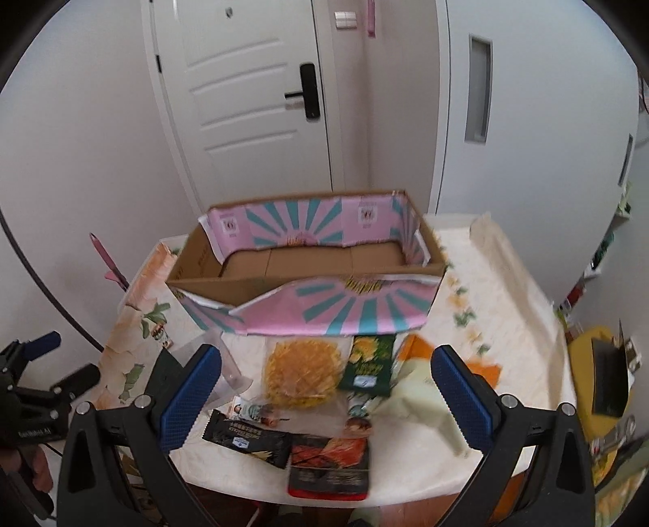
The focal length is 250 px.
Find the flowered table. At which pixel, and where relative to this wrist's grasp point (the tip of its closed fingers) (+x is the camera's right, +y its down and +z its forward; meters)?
[503, 308], offset (0.259, 0.010, 0.165)

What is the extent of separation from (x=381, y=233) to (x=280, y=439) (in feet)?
1.062

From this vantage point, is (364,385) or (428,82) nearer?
(364,385)

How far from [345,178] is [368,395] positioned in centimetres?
112.5

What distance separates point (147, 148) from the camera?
31.84 inches

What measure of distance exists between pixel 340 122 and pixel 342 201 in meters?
0.842

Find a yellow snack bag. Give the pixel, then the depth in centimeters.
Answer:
(300,373), 24.3 centimeters

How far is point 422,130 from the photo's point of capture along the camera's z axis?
1.246 ft

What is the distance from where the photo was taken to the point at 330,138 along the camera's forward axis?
1013 millimetres

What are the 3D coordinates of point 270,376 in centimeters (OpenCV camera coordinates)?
(-5.8, 10.6, 24.5)

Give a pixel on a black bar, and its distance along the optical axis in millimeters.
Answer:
[248,436], 211 millimeters

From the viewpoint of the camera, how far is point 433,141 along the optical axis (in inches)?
13.51

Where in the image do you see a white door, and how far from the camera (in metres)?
[252,93], 0.846 metres

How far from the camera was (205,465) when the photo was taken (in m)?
0.189

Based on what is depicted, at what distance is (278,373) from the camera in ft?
0.808

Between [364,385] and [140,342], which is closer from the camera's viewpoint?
[364,385]

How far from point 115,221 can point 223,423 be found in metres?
0.924

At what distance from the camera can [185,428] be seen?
66 millimetres

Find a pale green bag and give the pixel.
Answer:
(422, 401)

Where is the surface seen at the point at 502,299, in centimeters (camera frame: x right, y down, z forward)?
(26.8, 3.5, 30.6)

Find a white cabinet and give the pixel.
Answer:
[527,106]

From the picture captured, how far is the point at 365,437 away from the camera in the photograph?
20.8 centimetres

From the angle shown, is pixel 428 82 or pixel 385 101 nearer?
pixel 428 82
